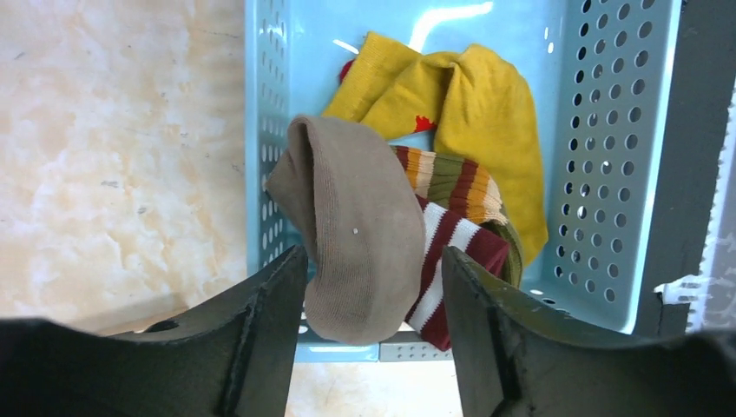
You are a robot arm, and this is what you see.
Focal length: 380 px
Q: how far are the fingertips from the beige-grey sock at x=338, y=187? approx. 3.3 centimetres
